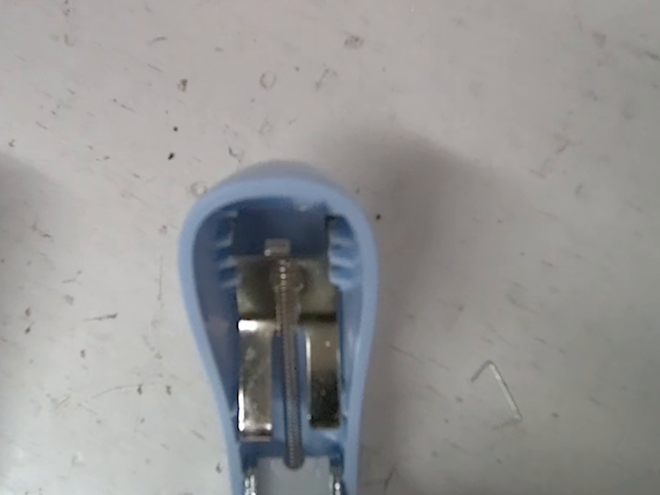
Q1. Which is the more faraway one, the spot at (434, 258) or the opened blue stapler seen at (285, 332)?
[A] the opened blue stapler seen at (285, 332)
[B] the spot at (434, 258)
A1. [B]

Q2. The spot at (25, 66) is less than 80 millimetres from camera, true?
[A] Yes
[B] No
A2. [B]

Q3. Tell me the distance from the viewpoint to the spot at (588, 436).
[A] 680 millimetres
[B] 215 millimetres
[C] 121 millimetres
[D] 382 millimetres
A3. [C]

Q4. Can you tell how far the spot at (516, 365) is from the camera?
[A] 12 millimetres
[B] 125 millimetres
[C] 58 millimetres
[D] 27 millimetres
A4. [B]

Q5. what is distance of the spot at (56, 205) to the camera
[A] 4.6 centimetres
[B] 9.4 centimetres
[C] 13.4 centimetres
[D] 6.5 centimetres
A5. [C]

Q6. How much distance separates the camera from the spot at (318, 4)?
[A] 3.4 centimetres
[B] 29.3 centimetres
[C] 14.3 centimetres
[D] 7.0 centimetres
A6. [C]

